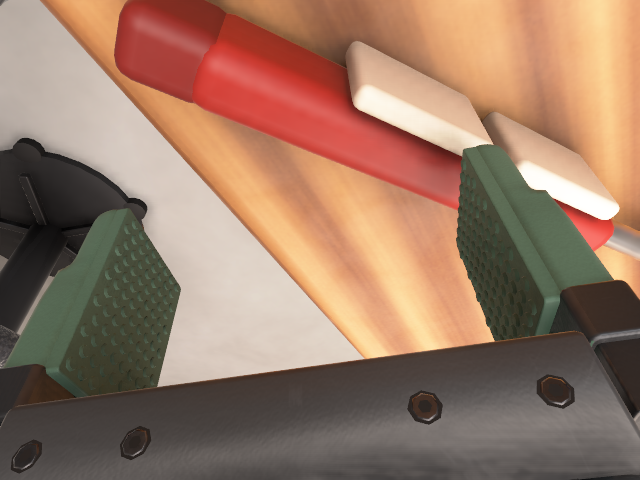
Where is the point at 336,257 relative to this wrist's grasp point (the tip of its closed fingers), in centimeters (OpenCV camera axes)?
(1.3, 1.3, 8.4)

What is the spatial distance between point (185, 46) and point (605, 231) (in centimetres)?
16.2

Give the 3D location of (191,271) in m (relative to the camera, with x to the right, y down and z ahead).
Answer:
(-0.393, 0.096, 1.297)

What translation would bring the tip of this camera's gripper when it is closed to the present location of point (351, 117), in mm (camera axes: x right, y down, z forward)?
(14, -32, -5)

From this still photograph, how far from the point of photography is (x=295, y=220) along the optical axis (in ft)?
0.645

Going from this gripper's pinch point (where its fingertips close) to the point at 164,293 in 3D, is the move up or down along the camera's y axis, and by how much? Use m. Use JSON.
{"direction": "down", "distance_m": 0.021}

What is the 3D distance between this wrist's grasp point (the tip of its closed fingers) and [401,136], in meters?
0.042

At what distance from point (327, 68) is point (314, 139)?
0.024m

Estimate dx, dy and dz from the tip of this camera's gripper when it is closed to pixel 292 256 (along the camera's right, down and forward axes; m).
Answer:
(-0.009, 0.012, 0.082)

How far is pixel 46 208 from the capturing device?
3.444 feet

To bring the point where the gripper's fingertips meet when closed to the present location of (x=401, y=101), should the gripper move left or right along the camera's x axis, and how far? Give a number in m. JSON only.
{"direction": "right", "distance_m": 0.028}

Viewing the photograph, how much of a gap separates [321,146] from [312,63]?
26 mm

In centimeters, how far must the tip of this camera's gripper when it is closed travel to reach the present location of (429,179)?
4.6

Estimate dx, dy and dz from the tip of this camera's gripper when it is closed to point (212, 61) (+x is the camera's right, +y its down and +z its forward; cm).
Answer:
(-2.4, -4.3, -1.9)

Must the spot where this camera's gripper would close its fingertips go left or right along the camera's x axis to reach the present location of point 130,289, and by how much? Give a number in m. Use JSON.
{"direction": "left", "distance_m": 0.047}

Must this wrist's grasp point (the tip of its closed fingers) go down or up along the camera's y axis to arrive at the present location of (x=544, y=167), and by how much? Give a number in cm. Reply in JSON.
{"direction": "up", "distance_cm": 2.0}

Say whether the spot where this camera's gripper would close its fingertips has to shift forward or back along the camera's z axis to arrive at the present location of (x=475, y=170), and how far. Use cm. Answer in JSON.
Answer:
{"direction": "back", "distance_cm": 2.5}

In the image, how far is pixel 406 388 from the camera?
62mm

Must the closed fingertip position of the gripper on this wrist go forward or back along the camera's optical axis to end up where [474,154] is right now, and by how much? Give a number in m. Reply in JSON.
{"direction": "back", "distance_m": 0.021}

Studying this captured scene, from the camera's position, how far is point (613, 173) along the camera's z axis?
18.6 centimetres
